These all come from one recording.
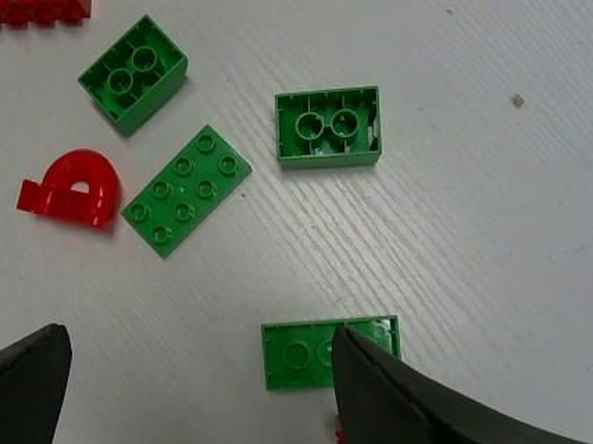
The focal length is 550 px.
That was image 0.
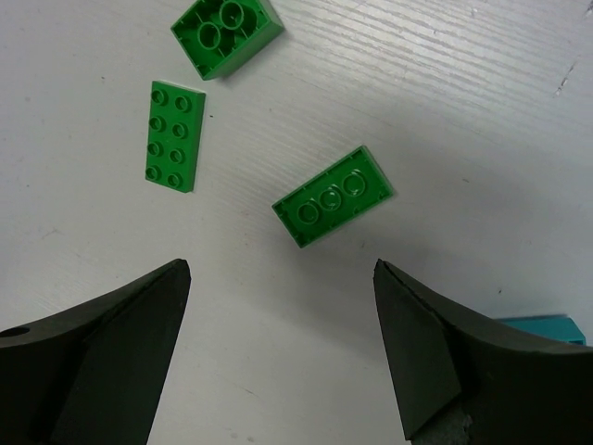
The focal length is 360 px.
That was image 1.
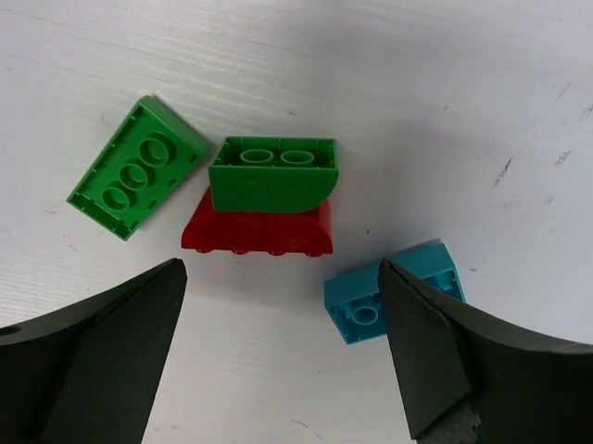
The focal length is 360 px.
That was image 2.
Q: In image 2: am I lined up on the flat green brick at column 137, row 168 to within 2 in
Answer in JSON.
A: {"result": false}
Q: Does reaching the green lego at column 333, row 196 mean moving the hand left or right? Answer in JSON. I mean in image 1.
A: {"result": "right"}
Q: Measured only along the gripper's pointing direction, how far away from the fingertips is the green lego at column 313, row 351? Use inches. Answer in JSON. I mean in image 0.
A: {"result_in": 2.2}
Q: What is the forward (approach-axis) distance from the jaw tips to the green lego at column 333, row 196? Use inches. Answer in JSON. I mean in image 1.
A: {"result_in": 2.6}
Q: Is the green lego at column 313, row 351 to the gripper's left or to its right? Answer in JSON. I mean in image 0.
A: {"result": "right"}
